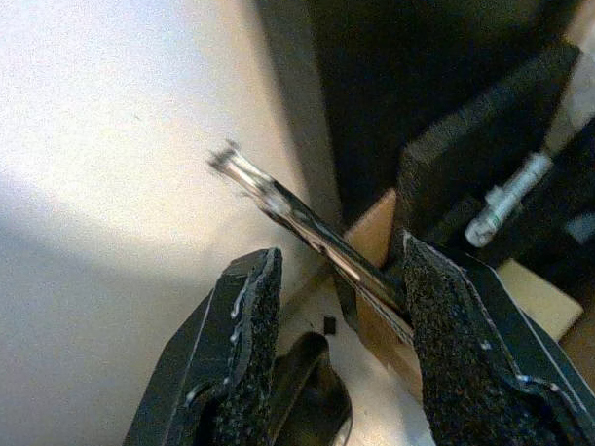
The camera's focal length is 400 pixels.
For the surface at 351,410 and the surface at 404,139, whose distance to the camera is larger?
[1] the surface at 404,139
[2] the surface at 351,410
-> [2]
which is deeper the surface at 437,417 or the surface at 476,92
[1] the surface at 476,92
[2] the surface at 437,417
-> [1]
Give me the range from the camera to the surface at 466,374.
[1] 1.5 inches
[2] 5.4 inches
[3] 2.8 inches
-> [3]
More than 9.9 inches between the camera and the surface at 103,234?
[1] Yes
[2] No
-> [1]
